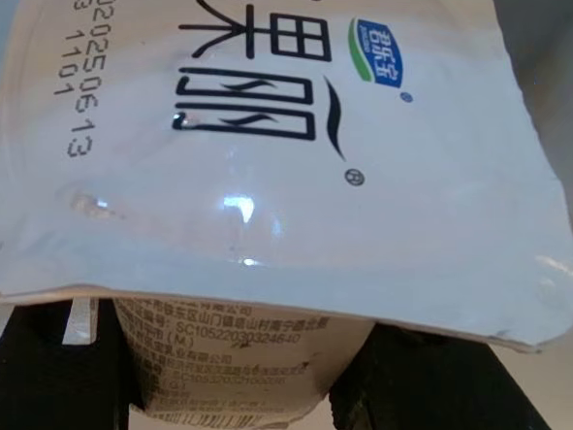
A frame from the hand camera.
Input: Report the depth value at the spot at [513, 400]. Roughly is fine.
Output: I'd say 8 cm.
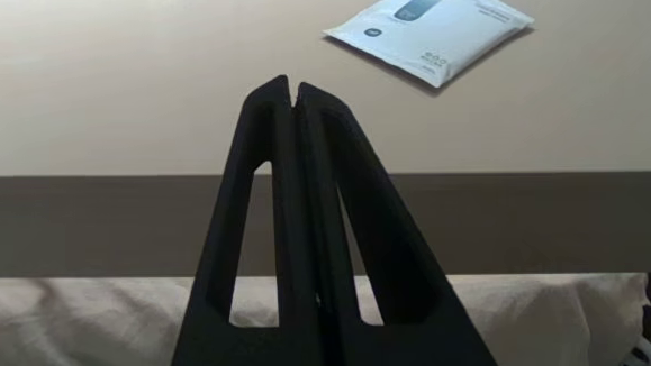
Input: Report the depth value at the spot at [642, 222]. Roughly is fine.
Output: I'd say 48 cm.
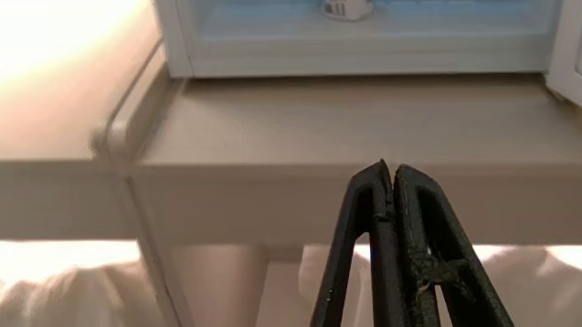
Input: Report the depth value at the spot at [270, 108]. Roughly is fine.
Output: I'd say 54 cm.
